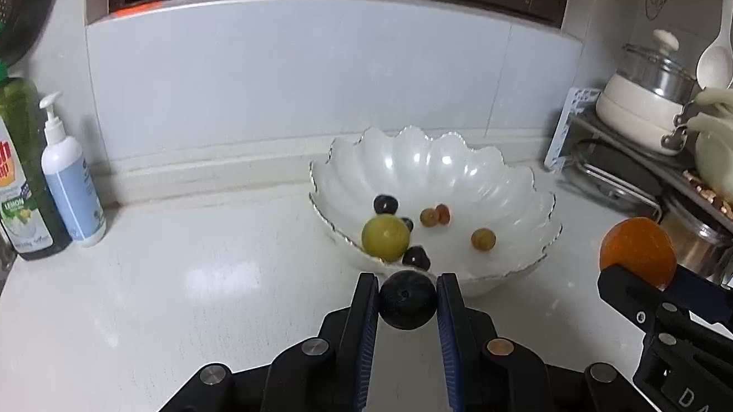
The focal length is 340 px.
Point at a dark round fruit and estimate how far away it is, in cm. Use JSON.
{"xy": [408, 306], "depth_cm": 11.3}
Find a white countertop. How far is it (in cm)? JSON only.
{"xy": [160, 308], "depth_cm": 25.3}
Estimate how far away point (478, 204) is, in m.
0.452
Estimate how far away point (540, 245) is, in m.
0.332
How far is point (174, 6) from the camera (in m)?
0.277
